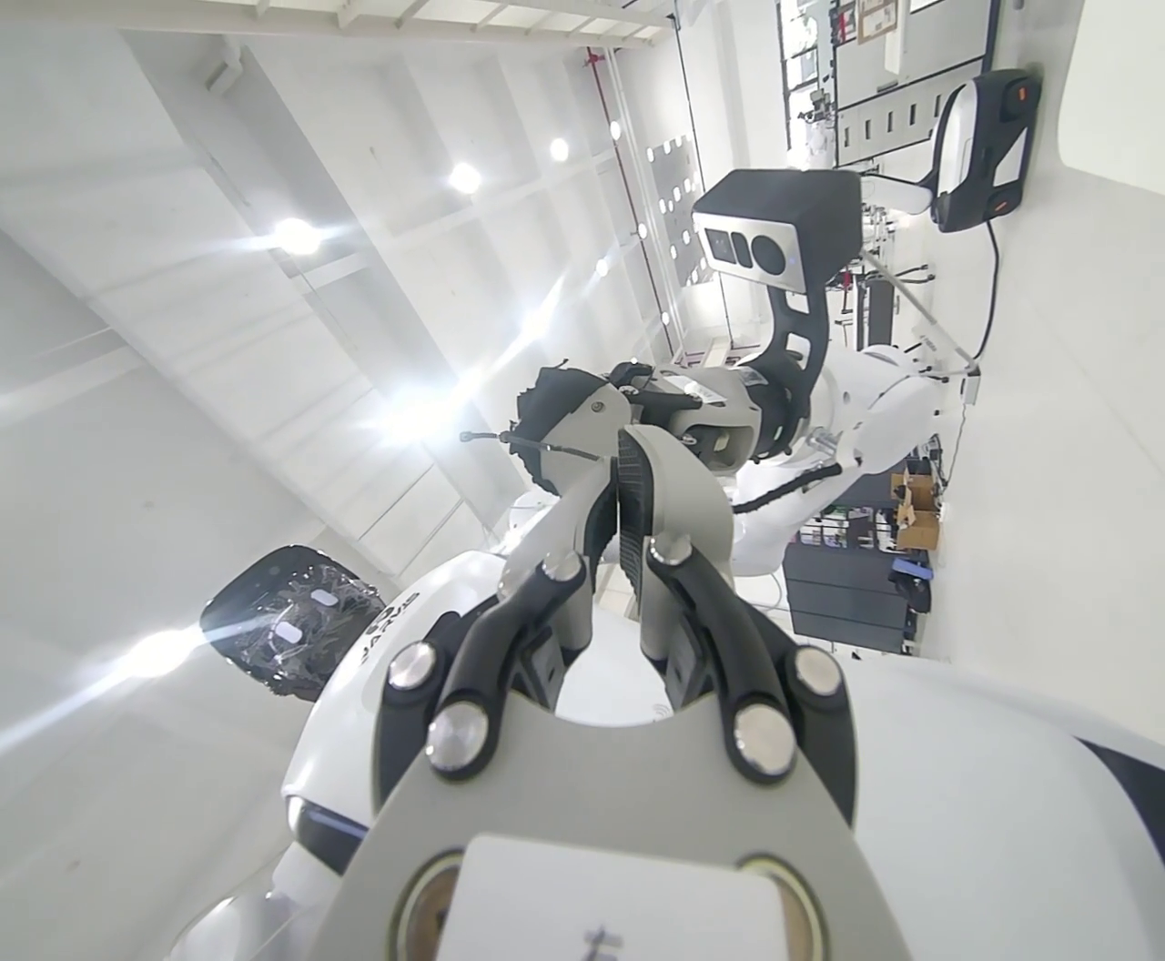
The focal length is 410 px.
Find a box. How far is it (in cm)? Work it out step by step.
Position in the image: (916, 519)
Edges: (913, 475), (920, 549)
Apparent size = √((920 − 913)² + (549 − 475)²) = 74 px
Actual size ≈ 74.7 cm
Distance = focal length × actual size ÷ apparent size = 410 × 74.7 ÷ 74 = 413.9 cm
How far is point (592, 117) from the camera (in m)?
6.355
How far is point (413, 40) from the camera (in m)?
4.394
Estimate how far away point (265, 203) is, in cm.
377.0
